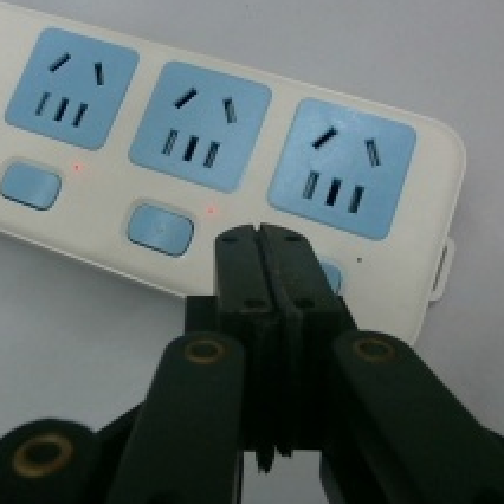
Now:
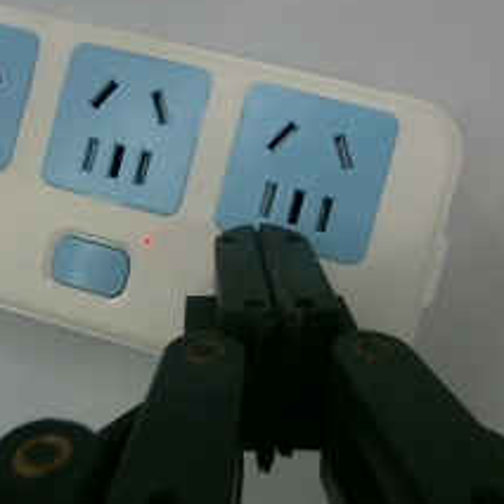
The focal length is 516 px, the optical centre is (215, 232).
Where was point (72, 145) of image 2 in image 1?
[156, 134]
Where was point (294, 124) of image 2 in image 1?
[334, 129]
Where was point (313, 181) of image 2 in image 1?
[348, 172]
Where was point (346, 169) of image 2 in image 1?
[374, 165]
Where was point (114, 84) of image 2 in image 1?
[194, 91]
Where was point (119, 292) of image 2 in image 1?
[182, 251]
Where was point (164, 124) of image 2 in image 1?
[231, 123]
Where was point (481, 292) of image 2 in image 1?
[484, 294]
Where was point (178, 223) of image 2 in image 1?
[236, 199]
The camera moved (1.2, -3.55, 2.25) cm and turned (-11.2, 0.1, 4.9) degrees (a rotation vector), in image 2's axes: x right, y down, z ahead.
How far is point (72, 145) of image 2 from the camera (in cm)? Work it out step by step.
Match in image 1: (156, 134)
Lens distortion: small
Corrected for the turn = (156, 134) rotated by (11.2, -0.1, -4.9) degrees = (139, 30)
Parallax in y = 30 - 145 = -115 px
Pixels from centre = 30 - 232 = -202 px
Depth = (focal length * move down - pixels from centre * move ahead) / parallax = (516 * (-3.55) - (-202) * 2.25) / (-115) = (-1831.8 - (-454.5)) / (-115) = -1377.3 / (-115) = 12.0 cm
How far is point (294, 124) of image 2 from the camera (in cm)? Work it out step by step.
Match in image 1: (334, 129)
Lens distortion: small
Corrected for the turn = (334, 129) rotated by (11.2, -0.1, -4.9) degrees = (326, 8)
Parallax in y = 8 - 124 = -116 px
Pixels from centre = 8 - 232 = -224 px
Depth = (focal length * move down - pixels from centre * move ahead) / parallax = (516 * (-3.55) - (-224) * 2.25) / (-116) = (-1831.8 - (-504)) / (-116) = -1327.8 / (-116) = 11.4 cm
